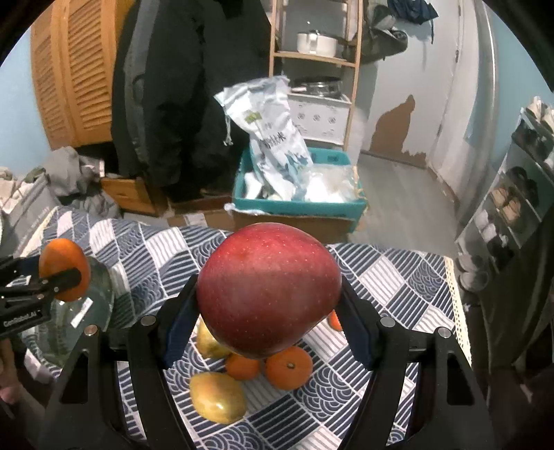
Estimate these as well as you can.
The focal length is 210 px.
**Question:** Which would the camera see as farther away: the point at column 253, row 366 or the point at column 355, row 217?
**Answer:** the point at column 355, row 217

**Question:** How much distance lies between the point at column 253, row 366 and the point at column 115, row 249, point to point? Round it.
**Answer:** 38 centimetres

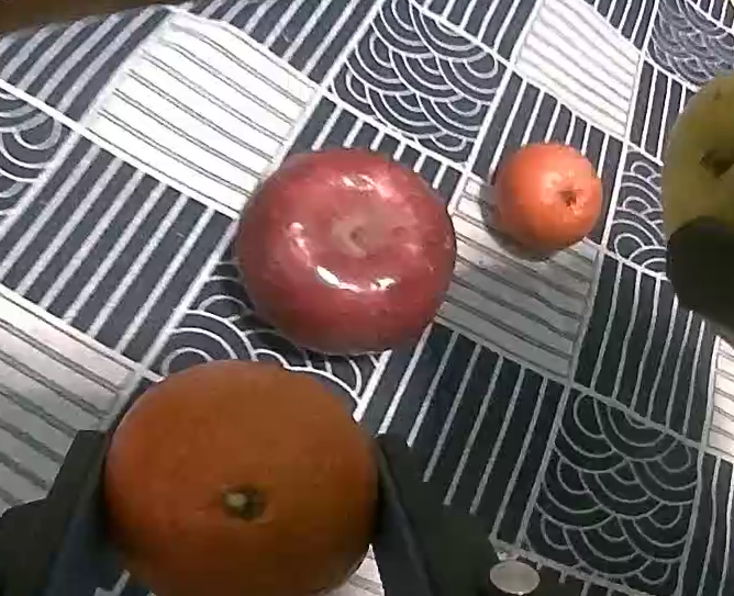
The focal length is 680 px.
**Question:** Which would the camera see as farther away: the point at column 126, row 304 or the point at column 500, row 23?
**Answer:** the point at column 500, row 23

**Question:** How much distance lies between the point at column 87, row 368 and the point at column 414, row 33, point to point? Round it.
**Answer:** 21 centimetres

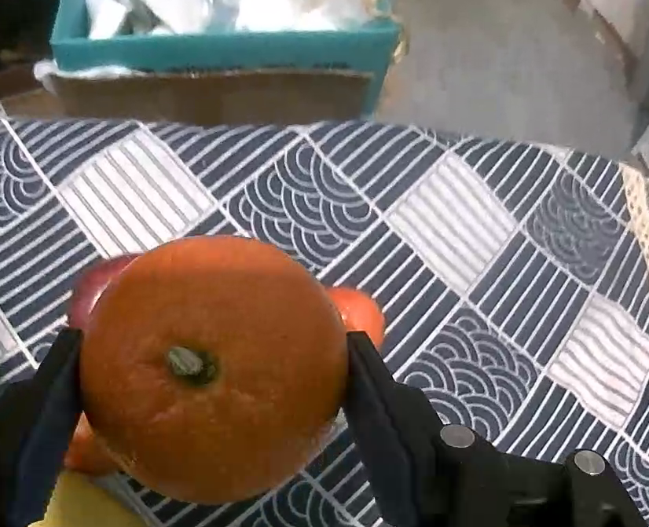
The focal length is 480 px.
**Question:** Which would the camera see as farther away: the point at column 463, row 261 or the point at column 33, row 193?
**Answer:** the point at column 463, row 261

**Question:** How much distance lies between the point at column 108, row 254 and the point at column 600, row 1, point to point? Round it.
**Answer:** 174 centimetres

